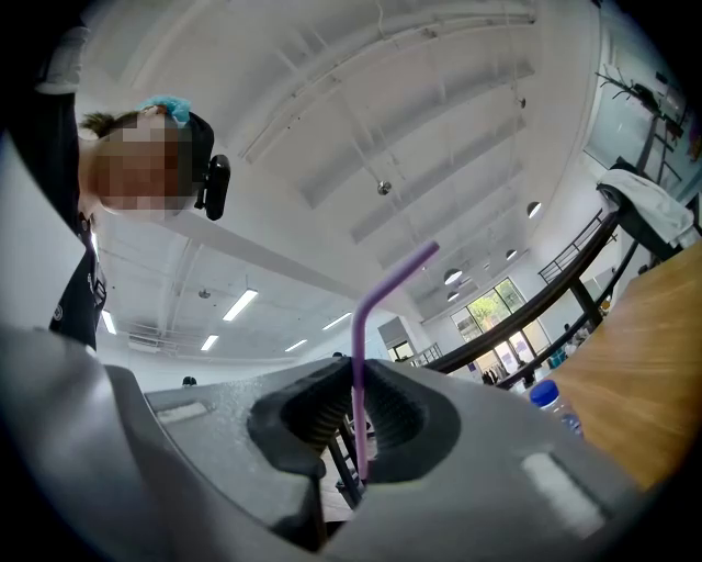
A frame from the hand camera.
<question>Please report the distance between the lens and the spot at x=398, y=226. In meters, please. Digits only.</question>
<answer>3.84</answer>
<question>depth check: the spot at x=325, y=266 vs the straw near x=358, y=362, which is farther</question>
<answer>spot at x=325, y=266</answer>
<question>I want the one farther from the camera, the spot at x=485, y=179 or the spot at x=500, y=257.</question>
<answer>spot at x=500, y=257</answer>
<question>The spot at x=387, y=249 and the straw near x=358, y=362: distance? In meters, please. Digits only.</question>
<answer>4.43</answer>
<question>From this vantage point, how far off is the spot at x=387, y=249? In meters, please. Digits only.</question>
<answer>4.37</answer>
<question>In terms of depth, which comes first from the camera: the spot at x=236, y=363 or the spot at x=425, y=198?</question>
<answer>spot at x=425, y=198</answer>
